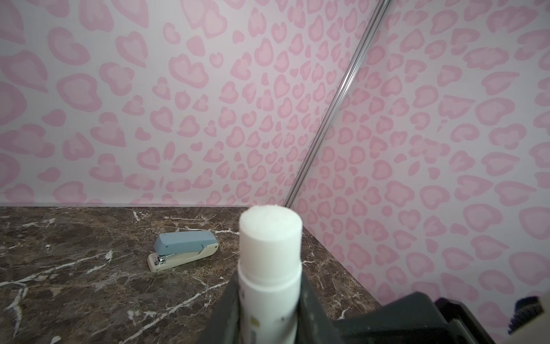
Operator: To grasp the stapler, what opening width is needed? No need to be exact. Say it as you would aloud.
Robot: Seven centimetres
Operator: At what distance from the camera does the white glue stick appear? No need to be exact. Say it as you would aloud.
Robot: Seven centimetres
